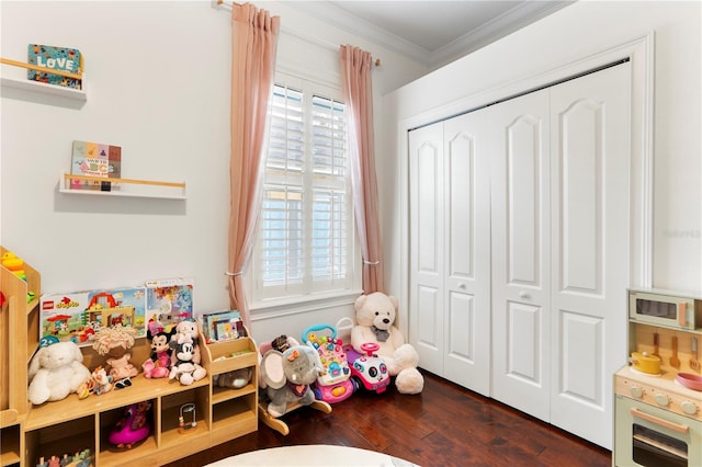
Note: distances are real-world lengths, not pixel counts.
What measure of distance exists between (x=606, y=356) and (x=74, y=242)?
3.00 m

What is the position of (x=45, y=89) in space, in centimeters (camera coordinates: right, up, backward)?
(-159, 75, -176)

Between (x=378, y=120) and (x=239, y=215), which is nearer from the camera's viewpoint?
(x=239, y=215)

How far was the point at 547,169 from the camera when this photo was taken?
2076 millimetres

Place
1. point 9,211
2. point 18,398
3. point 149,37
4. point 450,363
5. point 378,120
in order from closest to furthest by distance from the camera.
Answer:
point 18,398
point 9,211
point 149,37
point 450,363
point 378,120

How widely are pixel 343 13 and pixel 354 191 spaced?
151 centimetres

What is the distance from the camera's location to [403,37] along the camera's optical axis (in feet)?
10.8

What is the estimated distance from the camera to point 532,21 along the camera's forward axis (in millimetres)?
2887

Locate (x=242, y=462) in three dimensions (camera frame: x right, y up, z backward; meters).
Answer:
(-0.55, -1.17, -1.73)

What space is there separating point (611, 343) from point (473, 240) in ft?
3.30

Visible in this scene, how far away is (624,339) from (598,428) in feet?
1.74

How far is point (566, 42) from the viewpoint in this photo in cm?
197

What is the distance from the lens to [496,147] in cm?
234

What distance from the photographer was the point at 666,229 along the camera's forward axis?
165cm

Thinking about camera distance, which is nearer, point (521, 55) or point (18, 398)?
point (18, 398)

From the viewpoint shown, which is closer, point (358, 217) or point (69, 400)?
point (69, 400)

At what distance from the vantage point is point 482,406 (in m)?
2.32

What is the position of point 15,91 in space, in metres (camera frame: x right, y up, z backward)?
(-1.73, 0.73, -1.74)

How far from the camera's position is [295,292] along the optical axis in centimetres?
271

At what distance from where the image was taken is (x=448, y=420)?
84.4 inches

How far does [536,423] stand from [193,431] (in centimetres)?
204

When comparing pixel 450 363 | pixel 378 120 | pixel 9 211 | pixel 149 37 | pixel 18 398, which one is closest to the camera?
pixel 18 398

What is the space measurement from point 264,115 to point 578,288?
2.32 m
